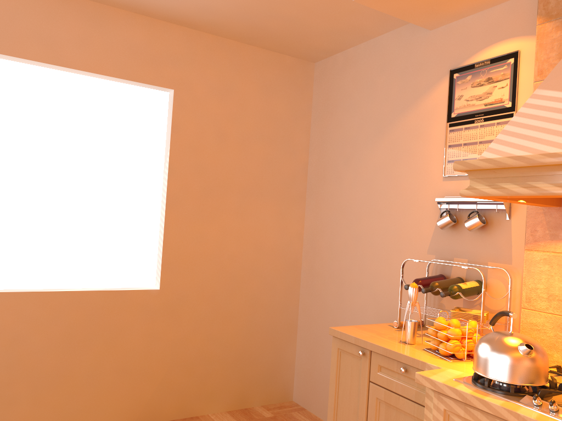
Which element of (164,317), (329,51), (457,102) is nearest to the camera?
(457,102)

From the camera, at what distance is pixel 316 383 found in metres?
3.60

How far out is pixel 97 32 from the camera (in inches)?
120

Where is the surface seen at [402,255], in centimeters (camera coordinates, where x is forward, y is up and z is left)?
(296, -27, -74)

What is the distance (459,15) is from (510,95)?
58cm

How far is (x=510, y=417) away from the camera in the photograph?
1493mm

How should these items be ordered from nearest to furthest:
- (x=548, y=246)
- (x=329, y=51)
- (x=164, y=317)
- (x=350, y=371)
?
(x=548, y=246) → (x=350, y=371) → (x=164, y=317) → (x=329, y=51)

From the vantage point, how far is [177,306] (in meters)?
3.34

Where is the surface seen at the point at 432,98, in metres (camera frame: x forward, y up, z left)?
(2.84, 0.65, -0.89)

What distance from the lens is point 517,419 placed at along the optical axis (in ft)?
4.83

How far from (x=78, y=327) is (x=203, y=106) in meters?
1.67

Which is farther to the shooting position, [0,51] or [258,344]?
[258,344]

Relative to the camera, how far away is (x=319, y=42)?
3463mm

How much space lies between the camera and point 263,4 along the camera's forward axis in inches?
115

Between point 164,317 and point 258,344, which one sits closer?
point 164,317

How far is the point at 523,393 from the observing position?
5.29ft

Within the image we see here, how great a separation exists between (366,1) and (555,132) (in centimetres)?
137

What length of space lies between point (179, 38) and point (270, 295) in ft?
6.47

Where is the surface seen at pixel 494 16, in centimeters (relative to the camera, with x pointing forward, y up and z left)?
(253, 101, -111)

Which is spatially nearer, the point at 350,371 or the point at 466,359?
the point at 466,359

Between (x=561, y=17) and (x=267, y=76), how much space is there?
6.83 feet

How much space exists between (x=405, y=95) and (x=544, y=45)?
978 mm

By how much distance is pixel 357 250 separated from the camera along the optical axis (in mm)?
3320
